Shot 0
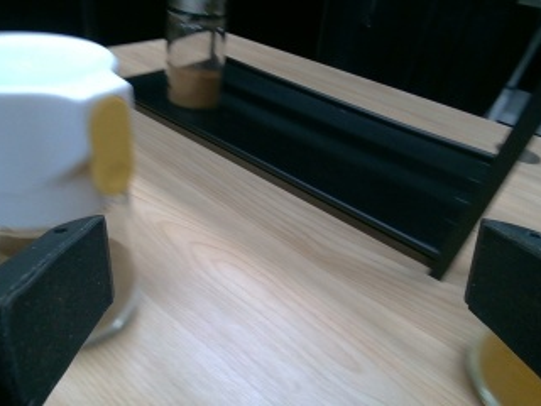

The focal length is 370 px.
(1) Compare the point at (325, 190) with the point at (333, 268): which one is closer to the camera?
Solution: the point at (333, 268)
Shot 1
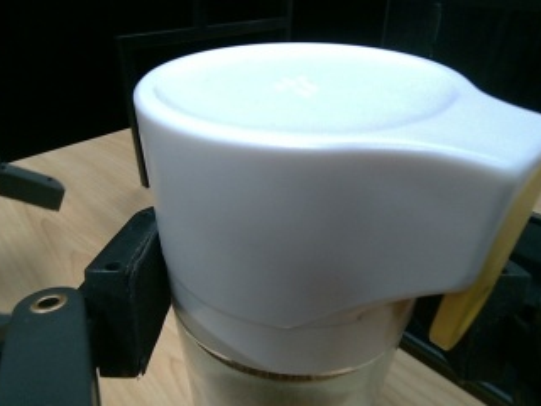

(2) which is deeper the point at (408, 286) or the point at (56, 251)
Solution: the point at (56, 251)
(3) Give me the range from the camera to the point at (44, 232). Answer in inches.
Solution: approximately 10.3 inches
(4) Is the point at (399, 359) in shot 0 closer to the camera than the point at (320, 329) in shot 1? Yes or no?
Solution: no
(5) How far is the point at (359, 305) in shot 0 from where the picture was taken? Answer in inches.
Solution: approximately 7.6 inches
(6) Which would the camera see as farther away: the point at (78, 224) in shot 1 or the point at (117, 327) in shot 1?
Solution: the point at (78, 224) in shot 1
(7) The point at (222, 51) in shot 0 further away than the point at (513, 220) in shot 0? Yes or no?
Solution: yes
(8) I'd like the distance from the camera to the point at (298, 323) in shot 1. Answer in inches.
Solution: approximately 2.5 inches
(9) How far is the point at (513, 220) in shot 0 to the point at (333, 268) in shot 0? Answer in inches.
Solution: approximately 6.2 inches
